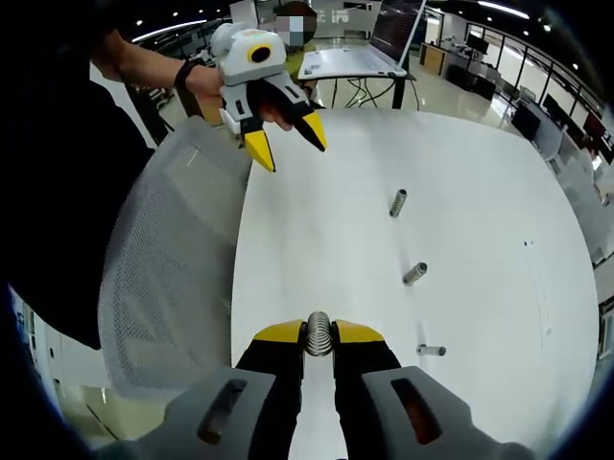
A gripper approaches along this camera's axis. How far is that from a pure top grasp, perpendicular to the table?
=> 31°
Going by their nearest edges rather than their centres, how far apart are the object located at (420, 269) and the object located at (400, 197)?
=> 0.098 m
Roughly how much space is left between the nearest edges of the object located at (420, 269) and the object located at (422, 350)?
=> 0.085 m
